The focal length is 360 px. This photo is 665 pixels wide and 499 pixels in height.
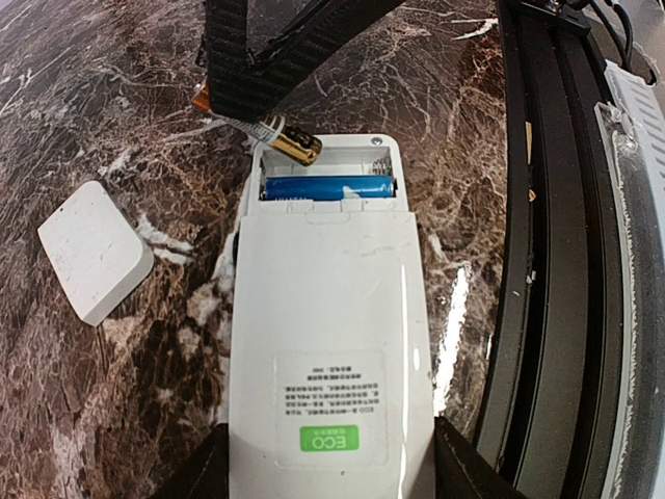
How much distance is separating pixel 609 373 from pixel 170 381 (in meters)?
0.157

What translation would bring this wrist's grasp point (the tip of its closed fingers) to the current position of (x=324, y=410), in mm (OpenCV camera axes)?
(-2, -14, -8)

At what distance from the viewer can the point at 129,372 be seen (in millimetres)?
105

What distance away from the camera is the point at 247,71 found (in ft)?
0.265

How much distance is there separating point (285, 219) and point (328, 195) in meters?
0.017

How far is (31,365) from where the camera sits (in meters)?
0.105

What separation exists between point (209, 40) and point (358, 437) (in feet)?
0.342

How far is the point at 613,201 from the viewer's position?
0.128 m

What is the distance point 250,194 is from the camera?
0.115 m

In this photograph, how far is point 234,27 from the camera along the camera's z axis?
7.1 cm

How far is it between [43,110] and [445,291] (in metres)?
0.253

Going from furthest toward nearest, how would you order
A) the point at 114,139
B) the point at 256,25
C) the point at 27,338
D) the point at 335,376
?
the point at 256,25 → the point at 114,139 → the point at 27,338 → the point at 335,376

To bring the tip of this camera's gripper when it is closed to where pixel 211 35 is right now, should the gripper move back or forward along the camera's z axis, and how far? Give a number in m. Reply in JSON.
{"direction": "back", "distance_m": 0.021}

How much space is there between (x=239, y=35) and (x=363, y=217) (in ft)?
0.205

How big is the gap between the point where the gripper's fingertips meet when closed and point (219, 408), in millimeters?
36

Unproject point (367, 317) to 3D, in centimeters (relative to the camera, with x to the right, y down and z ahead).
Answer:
(1.2, 1.8, 9.5)

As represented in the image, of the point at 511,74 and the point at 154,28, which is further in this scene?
the point at 154,28

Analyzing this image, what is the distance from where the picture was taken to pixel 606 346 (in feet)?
0.334

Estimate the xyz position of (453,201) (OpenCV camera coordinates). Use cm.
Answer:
(5.0, -1.9, 12.9)

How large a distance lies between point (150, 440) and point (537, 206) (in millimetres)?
169

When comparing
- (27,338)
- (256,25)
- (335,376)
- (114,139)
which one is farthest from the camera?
(256,25)

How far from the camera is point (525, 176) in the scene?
0.439ft

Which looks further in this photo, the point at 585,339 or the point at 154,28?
the point at 154,28

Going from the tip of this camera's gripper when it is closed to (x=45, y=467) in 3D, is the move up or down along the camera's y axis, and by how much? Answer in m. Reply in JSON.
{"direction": "down", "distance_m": 0.028}

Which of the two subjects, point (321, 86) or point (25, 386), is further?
point (321, 86)

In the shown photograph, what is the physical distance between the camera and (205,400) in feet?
0.335

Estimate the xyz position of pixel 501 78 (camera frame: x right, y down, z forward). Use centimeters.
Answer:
(9.6, -9.3, 16.1)
